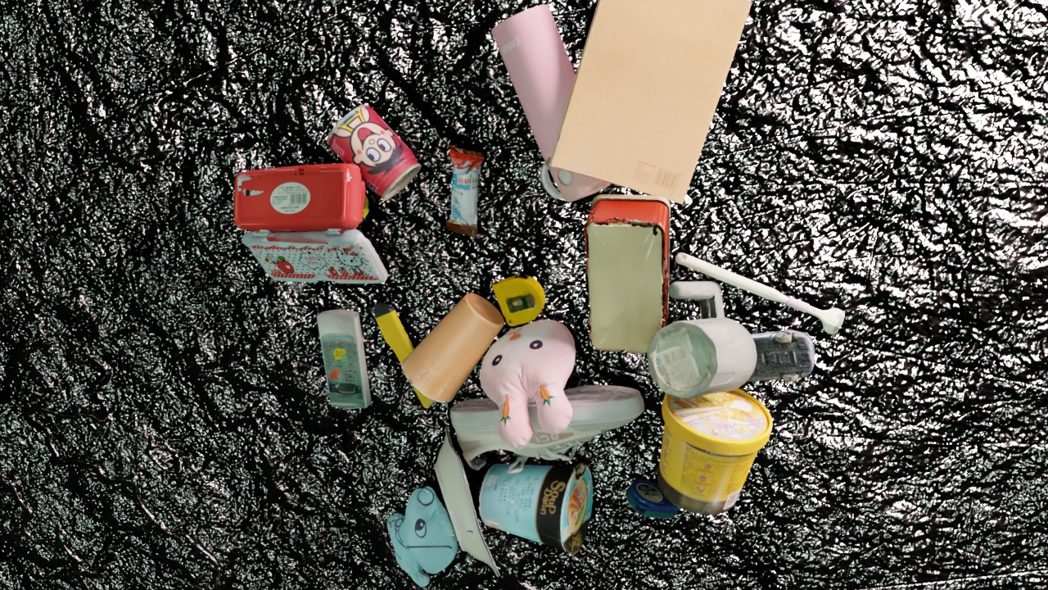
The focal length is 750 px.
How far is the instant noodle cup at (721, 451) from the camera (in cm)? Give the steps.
Edge pixels: (714, 393), (714, 514)
Actual span ≈ 13.7 cm
Apparent span = 514 - 393 = 121 px
Depth = focal length · actual span / apparent span = 750 · 13.7 / 121 = 84.9 cm
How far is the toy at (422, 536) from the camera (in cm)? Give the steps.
Edge pixels: (393, 513), (444, 570)
Actual span ≈ 10.2 cm
Apparent span = √((444 - 393)² + (570 - 513)²) = 76 px
Depth = focal length · actual span / apparent span = 750 · 10.2 / 76 = 100.7 cm
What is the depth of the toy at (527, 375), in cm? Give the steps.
Edge pixels: (524, 324), (524, 445)
Actual span ≈ 13.8 cm
Apparent span = 445 - 324 = 121 px
Depth = focal length · actual span / apparent span = 750 · 13.8 / 121 = 85.5 cm
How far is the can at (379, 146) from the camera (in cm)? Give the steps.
Edge pixels: (341, 118), (407, 185)
Actual span ≈ 10.8 cm
Apparent span = √((407 - 341)² + (185 - 118)²) = 94 px
Depth = focal length · actual span / apparent span = 750 · 10.8 / 94 = 86.2 cm
